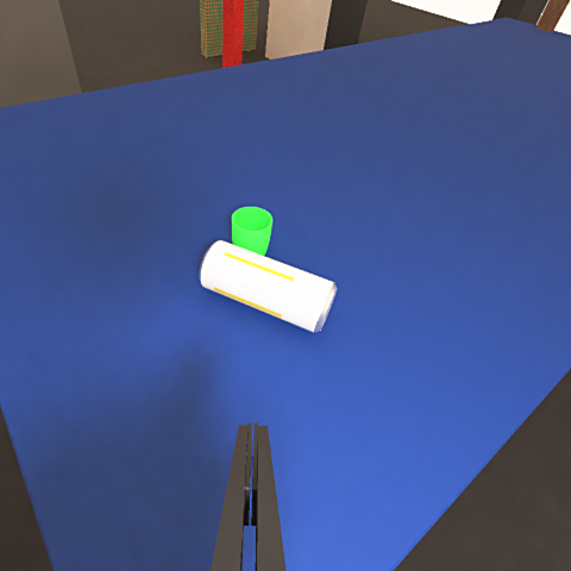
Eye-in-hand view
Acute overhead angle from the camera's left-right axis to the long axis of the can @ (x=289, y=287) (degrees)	22
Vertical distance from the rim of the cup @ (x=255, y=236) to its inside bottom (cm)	4.5
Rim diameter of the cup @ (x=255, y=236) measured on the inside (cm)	4.2
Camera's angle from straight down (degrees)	43
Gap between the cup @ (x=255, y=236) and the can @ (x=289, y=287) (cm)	1.2
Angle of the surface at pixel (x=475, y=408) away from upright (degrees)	90
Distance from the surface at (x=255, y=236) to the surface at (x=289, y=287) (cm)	8.2
